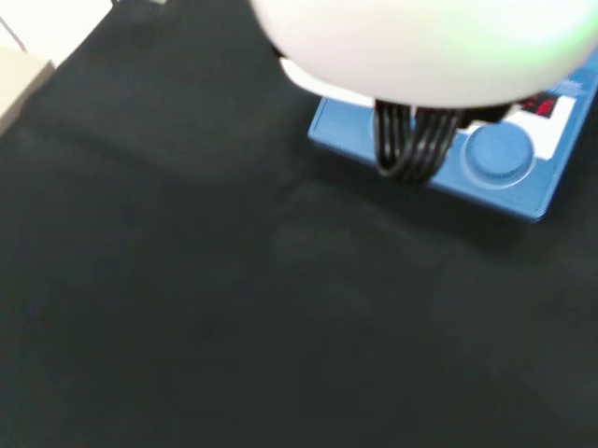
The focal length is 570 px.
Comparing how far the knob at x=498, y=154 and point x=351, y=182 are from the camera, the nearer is the knob at x=498, y=154.
